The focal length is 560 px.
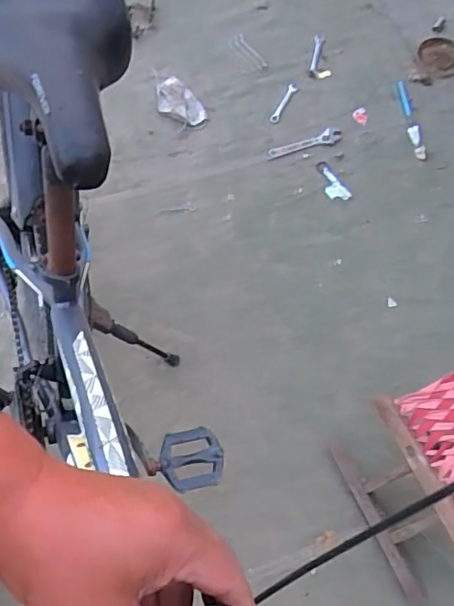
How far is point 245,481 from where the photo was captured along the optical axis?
1.049 m

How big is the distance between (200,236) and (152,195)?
15.3 cm

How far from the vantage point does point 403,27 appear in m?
1.446

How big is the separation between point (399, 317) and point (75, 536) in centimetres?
104.2

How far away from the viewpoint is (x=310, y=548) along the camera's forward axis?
99.3cm

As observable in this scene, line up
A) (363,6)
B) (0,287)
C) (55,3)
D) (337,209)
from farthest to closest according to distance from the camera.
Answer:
(363,6) → (337,209) → (0,287) → (55,3)

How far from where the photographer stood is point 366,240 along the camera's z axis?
1.248m

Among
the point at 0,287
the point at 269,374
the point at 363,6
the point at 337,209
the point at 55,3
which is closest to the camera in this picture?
the point at 55,3

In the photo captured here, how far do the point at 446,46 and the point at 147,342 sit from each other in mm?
1027

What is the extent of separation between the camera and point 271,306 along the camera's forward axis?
1.186 metres

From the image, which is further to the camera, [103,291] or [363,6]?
[363,6]

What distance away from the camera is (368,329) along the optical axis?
1.170 meters

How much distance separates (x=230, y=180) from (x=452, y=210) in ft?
1.650

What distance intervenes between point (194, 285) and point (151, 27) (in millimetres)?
696

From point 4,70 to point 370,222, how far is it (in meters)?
0.948

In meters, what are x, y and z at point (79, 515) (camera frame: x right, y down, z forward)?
(-0.066, 0.095, 0.239)

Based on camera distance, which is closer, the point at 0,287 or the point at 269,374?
the point at 0,287

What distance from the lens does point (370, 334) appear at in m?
1.165

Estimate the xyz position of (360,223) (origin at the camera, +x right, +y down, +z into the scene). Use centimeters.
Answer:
(29.7, -17.6, 126.4)

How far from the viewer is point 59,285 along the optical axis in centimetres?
61.4

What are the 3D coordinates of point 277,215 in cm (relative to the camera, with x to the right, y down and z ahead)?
(11.2, -19.1, 125.6)

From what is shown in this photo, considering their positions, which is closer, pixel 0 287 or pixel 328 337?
pixel 0 287

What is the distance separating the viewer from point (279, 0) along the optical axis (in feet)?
4.713
